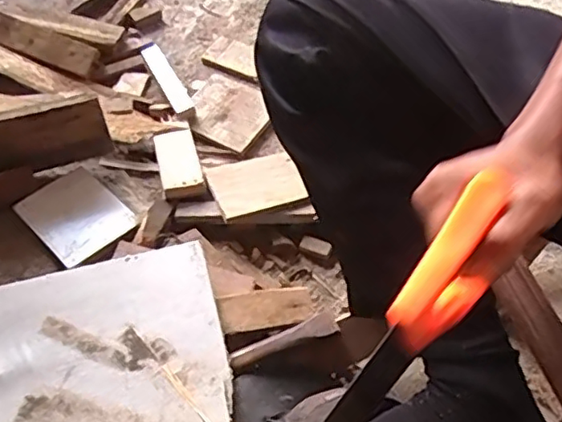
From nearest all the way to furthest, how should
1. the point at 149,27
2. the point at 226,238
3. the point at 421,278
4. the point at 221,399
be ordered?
the point at 421,278 → the point at 221,399 → the point at 226,238 → the point at 149,27

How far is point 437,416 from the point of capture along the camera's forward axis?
0.521 metres

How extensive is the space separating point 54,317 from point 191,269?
0.150 meters

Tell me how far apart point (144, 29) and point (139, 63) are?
0.317 ft

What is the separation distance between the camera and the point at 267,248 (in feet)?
2.469

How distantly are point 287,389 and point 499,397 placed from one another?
20.9 cm

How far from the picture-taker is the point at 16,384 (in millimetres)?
599

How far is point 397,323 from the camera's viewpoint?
1.078 feet

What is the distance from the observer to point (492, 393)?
0.521m

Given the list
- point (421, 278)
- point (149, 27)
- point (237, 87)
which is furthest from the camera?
point (149, 27)

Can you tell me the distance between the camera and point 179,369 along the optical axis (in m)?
0.598

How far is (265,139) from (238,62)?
0.579 ft

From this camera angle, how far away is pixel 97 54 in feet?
3.052

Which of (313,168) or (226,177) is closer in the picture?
(313,168)

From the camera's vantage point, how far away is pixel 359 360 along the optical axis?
2.131 ft

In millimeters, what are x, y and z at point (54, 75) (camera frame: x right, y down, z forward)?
(-349, -208, 919)

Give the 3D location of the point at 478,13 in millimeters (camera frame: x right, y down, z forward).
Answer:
(174, -175, 529)

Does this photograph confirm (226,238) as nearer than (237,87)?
Yes

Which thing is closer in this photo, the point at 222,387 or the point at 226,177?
the point at 222,387

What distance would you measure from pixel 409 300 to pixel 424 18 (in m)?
0.312

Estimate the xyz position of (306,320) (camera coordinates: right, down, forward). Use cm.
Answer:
(2.7, 11.8, 64.7)

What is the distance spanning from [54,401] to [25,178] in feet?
1.052

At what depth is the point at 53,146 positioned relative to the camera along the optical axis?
762 millimetres
